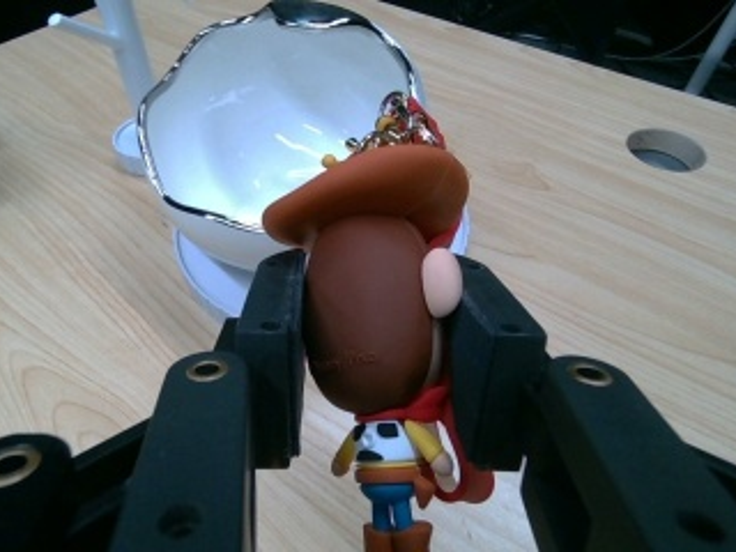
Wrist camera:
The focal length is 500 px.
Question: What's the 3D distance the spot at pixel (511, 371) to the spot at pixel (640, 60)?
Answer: 1951 millimeters

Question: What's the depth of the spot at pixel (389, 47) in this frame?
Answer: 223 millimeters

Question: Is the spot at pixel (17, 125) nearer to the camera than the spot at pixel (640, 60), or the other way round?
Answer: the spot at pixel (17, 125)

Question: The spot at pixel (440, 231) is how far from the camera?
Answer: 106 millimeters

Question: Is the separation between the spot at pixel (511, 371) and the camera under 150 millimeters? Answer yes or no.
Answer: yes

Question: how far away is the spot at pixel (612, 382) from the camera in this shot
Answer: 71 millimeters

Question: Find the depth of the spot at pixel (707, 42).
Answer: 1576 millimeters

